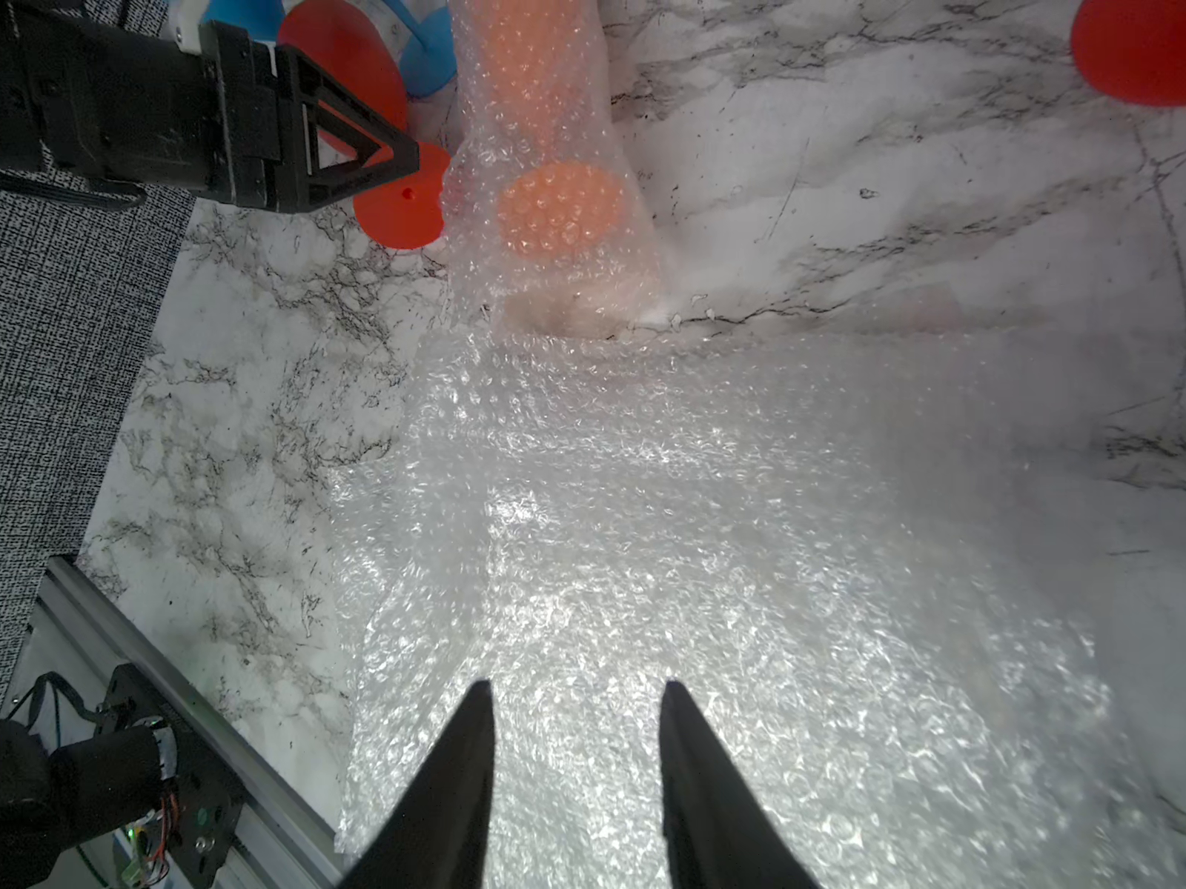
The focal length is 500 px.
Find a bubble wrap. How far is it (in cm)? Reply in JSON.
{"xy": [740, 520], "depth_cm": 24.3}
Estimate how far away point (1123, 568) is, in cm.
18.5
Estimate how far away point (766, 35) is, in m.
0.29
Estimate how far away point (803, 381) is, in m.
0.24
